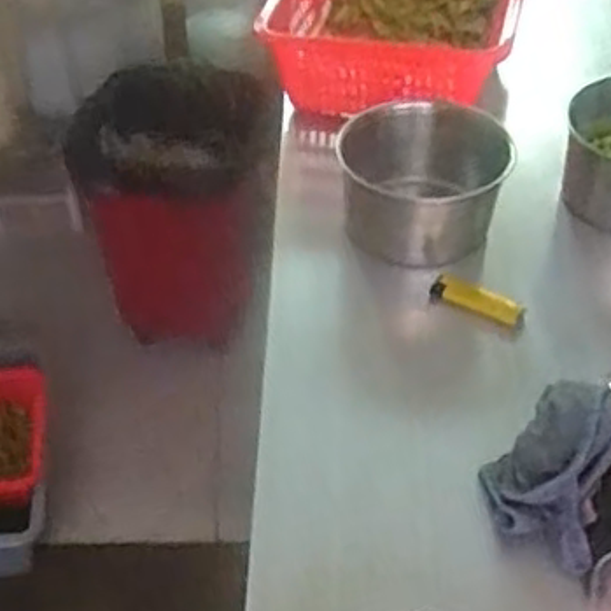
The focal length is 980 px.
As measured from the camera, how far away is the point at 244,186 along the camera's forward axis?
1.841m

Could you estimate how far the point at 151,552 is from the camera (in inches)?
60.42

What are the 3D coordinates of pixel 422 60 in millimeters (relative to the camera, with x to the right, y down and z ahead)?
(109, -230, 974)

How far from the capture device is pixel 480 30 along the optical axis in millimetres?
1161

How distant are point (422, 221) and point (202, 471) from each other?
0.904 m

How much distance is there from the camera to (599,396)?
69.4 centimetres

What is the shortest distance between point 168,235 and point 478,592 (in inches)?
52.28

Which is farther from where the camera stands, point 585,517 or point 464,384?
point 464,384

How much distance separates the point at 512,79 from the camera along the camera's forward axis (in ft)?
4.131

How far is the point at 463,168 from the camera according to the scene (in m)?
0.867

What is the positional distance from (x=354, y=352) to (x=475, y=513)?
187 mm

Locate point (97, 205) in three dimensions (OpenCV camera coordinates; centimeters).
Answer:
(-40.4, -19.1, 189.4)

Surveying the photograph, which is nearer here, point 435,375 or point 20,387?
point 435,375

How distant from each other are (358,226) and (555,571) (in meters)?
0.363

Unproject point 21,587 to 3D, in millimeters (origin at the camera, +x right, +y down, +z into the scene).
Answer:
(-446, 445, 1486)

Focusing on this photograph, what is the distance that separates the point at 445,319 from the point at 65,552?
947 millimetres

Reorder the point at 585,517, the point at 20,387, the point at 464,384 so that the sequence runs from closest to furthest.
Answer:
the point at 585,517, the point at 464,384, the point at 20,387

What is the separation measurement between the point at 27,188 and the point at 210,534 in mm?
804

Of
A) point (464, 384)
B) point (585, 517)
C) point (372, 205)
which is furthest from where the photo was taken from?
point (372, 205)

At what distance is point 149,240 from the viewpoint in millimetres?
1906

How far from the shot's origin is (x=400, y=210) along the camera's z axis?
87.0cm

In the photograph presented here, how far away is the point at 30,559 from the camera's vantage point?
1518 mm
